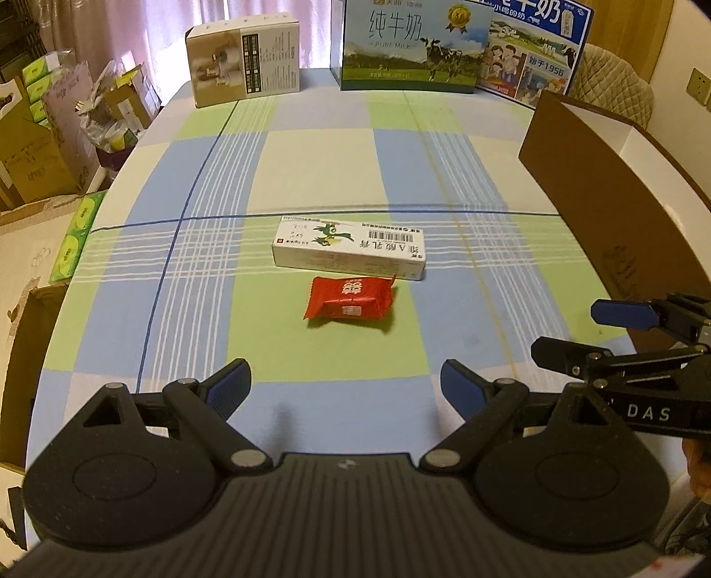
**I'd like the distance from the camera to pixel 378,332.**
0.248 m

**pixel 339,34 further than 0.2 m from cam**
yes

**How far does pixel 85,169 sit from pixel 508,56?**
1.243 m

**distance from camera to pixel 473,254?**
0.301 m

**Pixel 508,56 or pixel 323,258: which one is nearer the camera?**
pixel 323,258

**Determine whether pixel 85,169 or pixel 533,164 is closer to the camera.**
pixel 533,164

